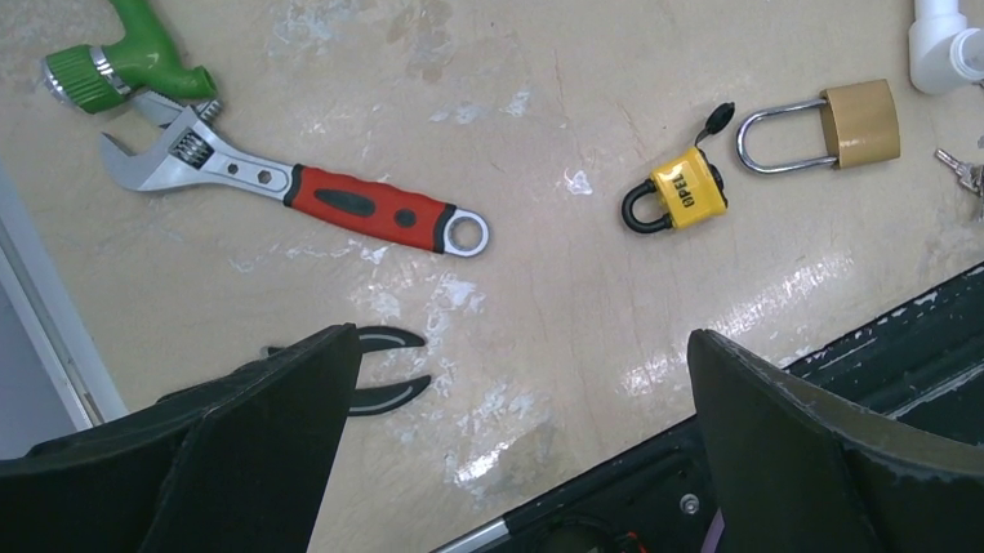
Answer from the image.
Scanning this photo from bottom to top, which do you reach first, the green nozzle at (93, 75) or the red-handled wrench at (191, 159)?
A: the red-handled wrench
B: the green nozzle
=> A: the red-handled wrench
Listing them right to left as the camera sees them, which should I name first, the red-handled wrench at (191, 159) or the brass padlock at (855, 107)?
A: the brass padlock
B: the red-handled wrench
=> A: the brass padlock
Is the red-handled wrench at (191, 159) closest to the left or right edge of the photo?
A: right
B: left
=> B: left
If a tag for the gripper must sit beside it facing away from the green nozzle at (93, 75), should it go on the gripper's right or left side?
A: right
B: left
=> A: right
Which direction, left or right, in the image should the green nozzle at (93, 75) be carried to place it onto the brass padlock at (855, 107)?
A: left
B: right
=> B: right
